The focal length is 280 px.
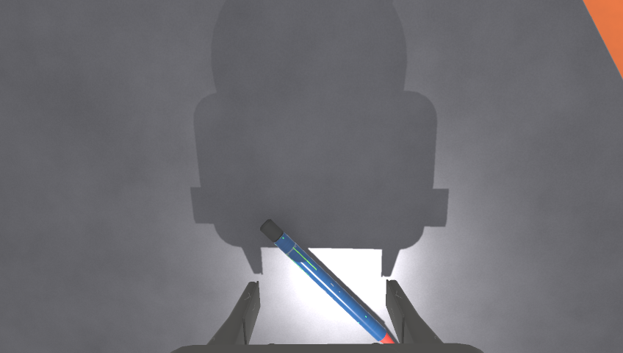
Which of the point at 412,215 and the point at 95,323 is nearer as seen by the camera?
the point at 412,215

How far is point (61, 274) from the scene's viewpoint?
18.5 cm

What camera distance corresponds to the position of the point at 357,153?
0.516 ft

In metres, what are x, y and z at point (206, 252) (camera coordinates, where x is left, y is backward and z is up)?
(0.065, -0.175, -0.047)

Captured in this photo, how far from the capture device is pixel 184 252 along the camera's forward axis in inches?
6.93

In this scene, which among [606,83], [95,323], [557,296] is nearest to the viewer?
[606,83]

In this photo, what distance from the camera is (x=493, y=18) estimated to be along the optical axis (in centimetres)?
14.0

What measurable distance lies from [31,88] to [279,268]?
0.175m

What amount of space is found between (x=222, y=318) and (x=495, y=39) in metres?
0.224

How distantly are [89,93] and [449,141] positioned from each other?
202 mm

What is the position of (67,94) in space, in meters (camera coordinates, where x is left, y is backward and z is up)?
(0.138, -0.160, 0.046)

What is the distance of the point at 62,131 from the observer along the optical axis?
6.48 inches

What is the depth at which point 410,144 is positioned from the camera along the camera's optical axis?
0.155 m

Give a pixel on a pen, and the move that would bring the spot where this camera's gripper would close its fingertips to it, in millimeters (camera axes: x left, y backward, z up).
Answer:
(325,281), offset (-2, -8, 4)

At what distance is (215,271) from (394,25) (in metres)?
0.173

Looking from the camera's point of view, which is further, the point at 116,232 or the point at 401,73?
the point at 116,232

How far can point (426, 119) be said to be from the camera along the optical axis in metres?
0.151

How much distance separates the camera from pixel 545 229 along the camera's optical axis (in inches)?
6.29
